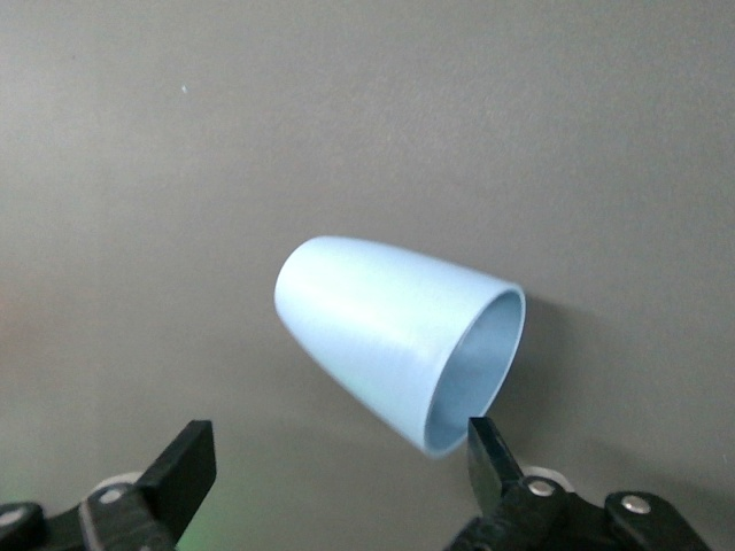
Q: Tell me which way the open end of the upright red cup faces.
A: The cup is light blue and lying on its side, with its open end facing the lower right.
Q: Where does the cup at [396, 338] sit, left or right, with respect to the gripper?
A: right
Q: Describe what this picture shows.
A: A light blue cup lies on its side on a plain grey surface, with two black gripper fingers at the bottom of the view.
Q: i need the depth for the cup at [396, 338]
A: 16.2 centimeters
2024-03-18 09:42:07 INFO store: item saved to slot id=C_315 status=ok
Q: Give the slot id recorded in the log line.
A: C_315
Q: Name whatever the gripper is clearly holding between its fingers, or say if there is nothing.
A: nothing between the fingers
